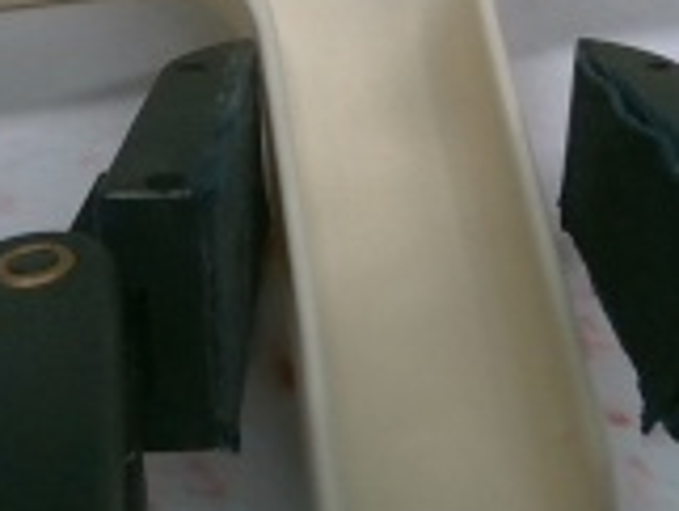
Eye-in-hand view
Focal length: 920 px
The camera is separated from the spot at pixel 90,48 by 4.2 in.
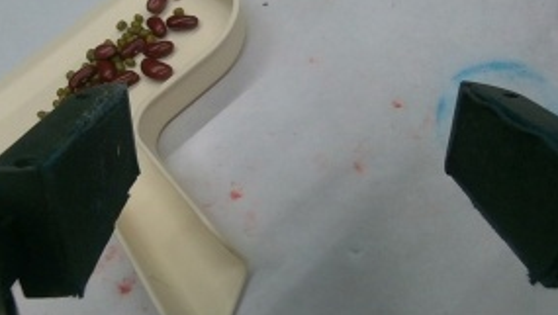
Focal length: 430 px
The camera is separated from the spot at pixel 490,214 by 3.5 in.
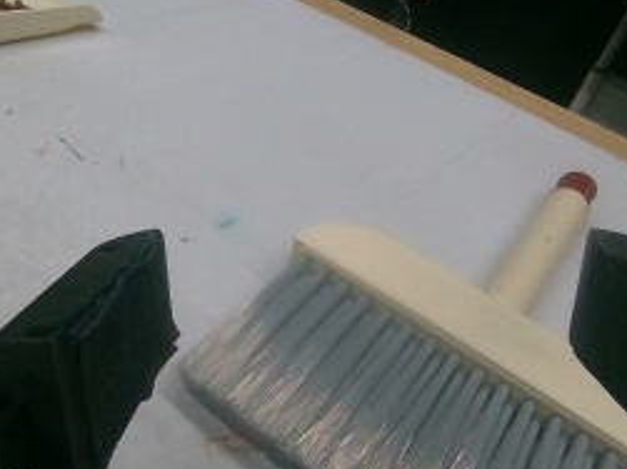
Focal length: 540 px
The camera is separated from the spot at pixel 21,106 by 11.2 in.
